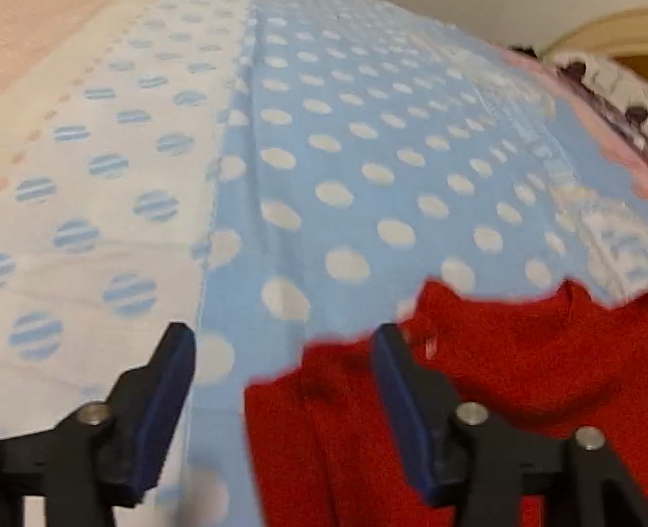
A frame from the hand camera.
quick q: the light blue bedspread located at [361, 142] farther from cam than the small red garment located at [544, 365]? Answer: Yes
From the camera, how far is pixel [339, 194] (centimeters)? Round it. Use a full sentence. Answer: Relative to the camera, pixel [339, 194] sits at a depth of 32 cm.
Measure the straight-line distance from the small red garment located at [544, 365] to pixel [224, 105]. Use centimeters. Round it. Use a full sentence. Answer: Pixel [224, 105] lies at a distance from the small red garment located at [544, 365] of about 34 cm.
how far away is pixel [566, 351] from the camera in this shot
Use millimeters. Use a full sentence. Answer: The camera is separated from pixel [566, 351] by 261 mm.
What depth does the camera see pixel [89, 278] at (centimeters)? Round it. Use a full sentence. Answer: Pixel [89, 278] appears at a camera distance of 21 cm.
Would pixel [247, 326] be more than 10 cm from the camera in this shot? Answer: Yes
